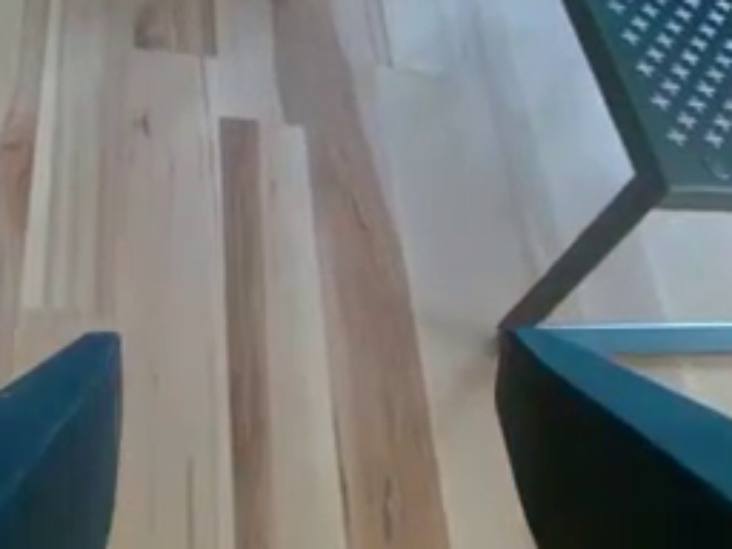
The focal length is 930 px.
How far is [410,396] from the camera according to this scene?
16.33 inches

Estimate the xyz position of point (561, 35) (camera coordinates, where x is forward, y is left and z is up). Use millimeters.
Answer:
(575, -117, 146)

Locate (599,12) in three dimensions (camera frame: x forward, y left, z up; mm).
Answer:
(368, -89, 102)

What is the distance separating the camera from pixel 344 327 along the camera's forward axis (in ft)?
1.377

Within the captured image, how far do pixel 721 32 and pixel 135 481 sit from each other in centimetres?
29.1

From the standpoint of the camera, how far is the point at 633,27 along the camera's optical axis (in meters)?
0.369

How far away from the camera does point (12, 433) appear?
74 millimetres

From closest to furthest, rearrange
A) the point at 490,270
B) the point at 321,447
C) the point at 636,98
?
1. the point at 636,98
2. the point at 321,447
3. the point at 490,270

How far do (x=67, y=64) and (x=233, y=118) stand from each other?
8.7cm

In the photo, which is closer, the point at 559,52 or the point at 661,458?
the point at 661,458

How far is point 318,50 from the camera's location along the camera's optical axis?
502 millimetres

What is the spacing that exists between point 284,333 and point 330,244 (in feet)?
0.177

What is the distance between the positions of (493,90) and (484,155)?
1.99 inches

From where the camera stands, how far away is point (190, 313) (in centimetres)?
39.7

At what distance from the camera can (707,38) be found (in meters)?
0.382

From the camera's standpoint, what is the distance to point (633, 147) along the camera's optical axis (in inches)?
13.63

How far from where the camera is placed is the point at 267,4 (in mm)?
507

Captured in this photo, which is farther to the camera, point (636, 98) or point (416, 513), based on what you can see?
point (416, 513)

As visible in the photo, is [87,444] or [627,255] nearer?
[87,444]

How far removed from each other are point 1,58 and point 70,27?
41 millimetres

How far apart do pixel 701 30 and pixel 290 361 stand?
0.704 feet

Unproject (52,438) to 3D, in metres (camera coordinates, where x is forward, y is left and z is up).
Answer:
(0.074, 0.026, -0.013)

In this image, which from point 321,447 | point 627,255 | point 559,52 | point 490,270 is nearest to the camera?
point 321,447
